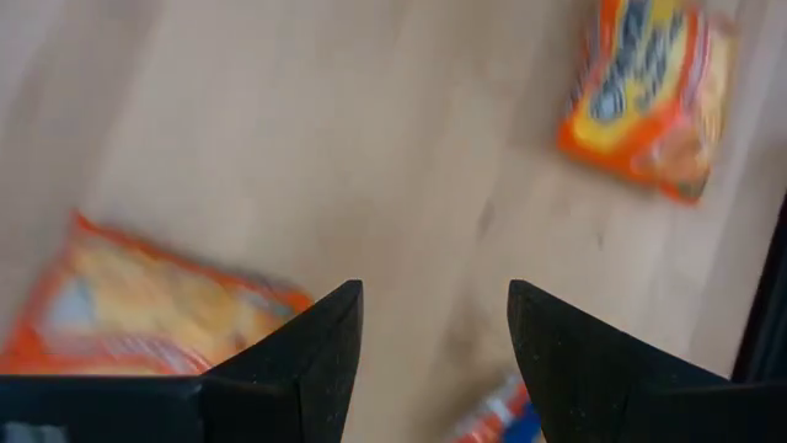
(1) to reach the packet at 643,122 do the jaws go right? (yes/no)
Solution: Yes.
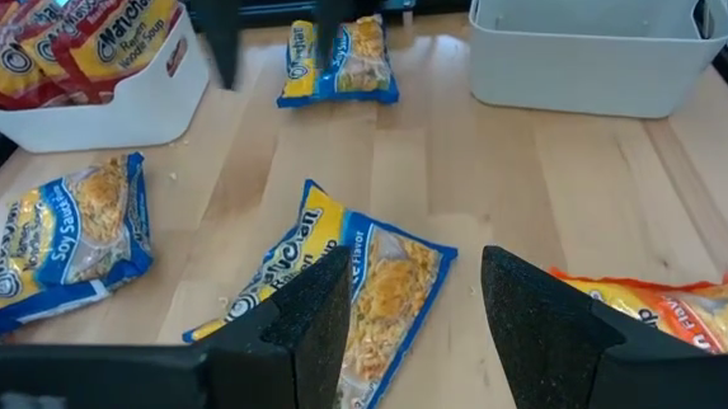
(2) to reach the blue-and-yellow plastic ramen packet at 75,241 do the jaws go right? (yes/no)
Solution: No.
